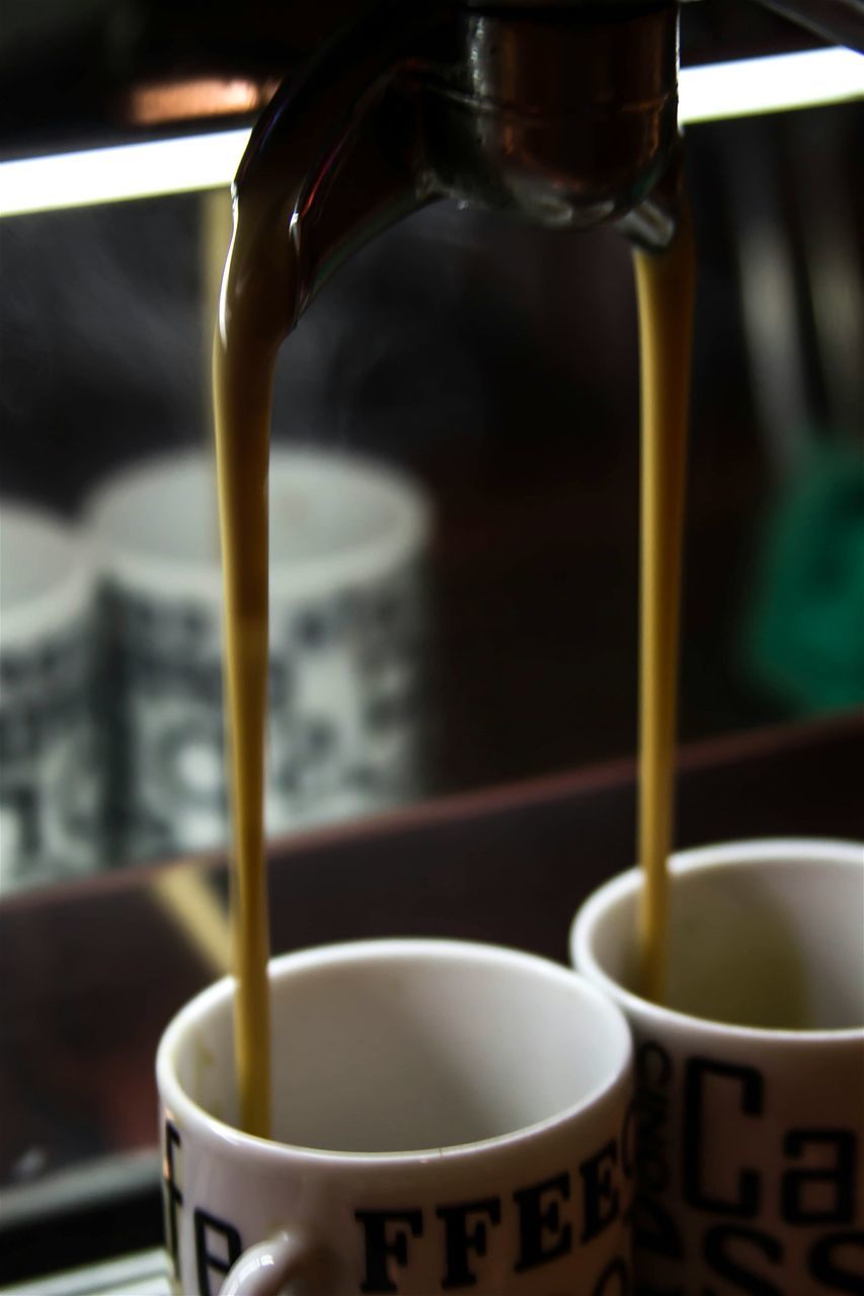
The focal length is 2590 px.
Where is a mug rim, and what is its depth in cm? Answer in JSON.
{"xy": [374, 953], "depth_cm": 38.3}
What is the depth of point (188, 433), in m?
0.403
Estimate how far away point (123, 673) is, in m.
0.414
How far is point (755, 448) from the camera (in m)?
0.461
